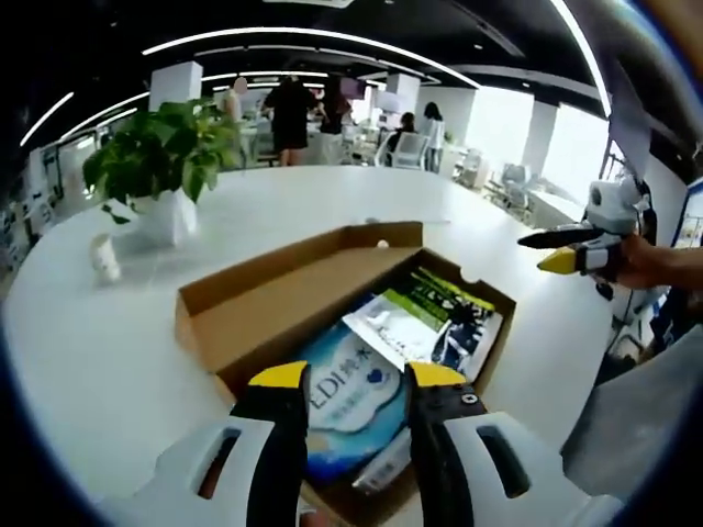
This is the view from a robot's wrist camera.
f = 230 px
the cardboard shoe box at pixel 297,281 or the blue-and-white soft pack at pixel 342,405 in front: the blue-and-white soft pack
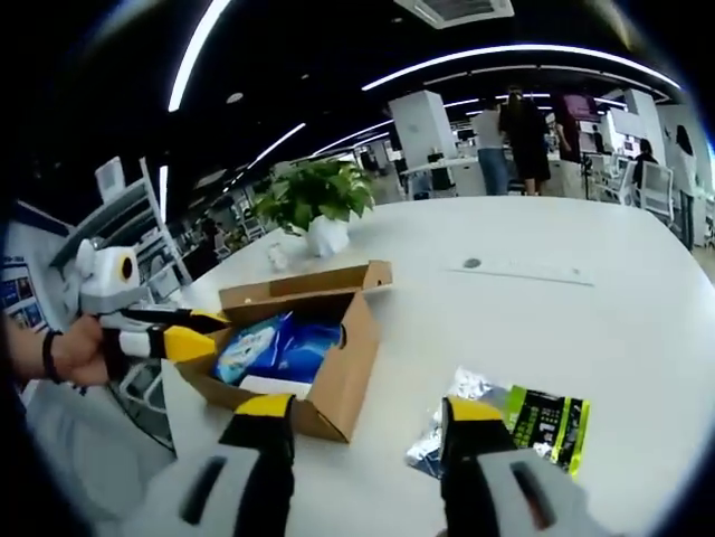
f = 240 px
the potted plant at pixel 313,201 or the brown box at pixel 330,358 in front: the brown box
